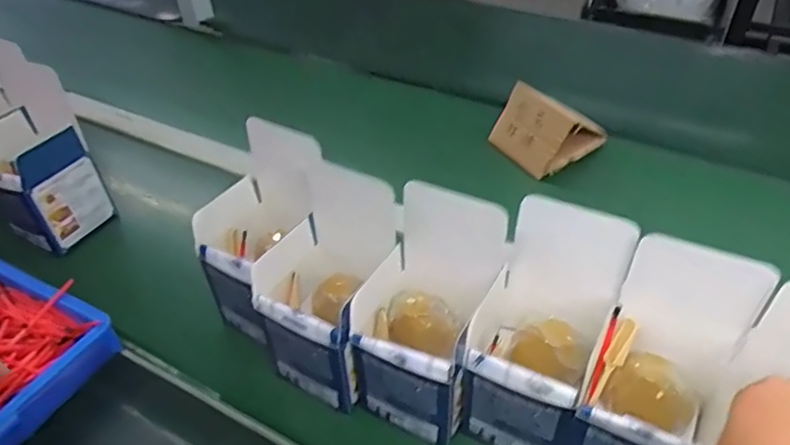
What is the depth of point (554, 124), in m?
0.682
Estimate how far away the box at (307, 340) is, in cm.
47.1
